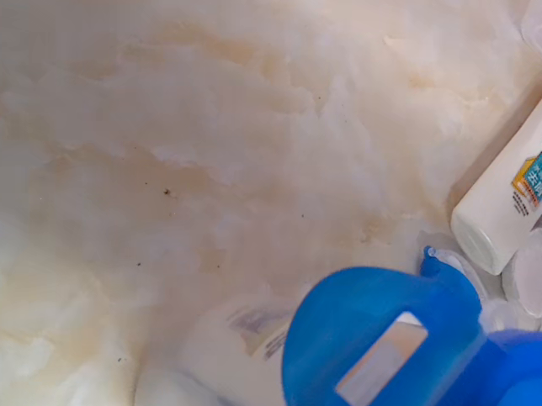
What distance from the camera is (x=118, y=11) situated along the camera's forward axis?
21.3 cm

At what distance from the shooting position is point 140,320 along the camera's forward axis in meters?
0.214

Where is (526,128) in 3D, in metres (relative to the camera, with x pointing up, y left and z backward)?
(0.038, -0.136, -0.280)

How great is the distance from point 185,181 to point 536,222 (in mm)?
180

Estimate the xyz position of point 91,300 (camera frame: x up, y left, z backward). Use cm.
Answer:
(-3.1, 5.8, -20.8)

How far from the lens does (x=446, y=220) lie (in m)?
0.274

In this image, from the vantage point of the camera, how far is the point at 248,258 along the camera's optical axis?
23.1cm

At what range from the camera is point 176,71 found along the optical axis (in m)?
0.221

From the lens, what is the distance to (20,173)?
0.657 feet

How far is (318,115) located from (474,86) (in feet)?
0.322

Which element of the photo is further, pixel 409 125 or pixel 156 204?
pixel 409 125

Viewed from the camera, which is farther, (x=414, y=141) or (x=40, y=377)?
(x=414, y=141)

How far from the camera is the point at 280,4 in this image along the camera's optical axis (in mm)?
238

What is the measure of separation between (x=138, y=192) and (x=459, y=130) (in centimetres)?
16.1

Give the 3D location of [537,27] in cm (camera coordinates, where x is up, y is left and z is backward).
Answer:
(9.0, -14.4, -28.2)

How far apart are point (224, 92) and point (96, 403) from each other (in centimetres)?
11.3

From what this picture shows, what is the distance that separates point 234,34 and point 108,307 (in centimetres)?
10.6

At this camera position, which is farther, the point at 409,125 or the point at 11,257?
the point at 409,125

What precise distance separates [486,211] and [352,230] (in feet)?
0.225

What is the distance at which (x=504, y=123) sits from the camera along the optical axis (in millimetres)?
293

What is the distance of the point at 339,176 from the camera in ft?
0.816
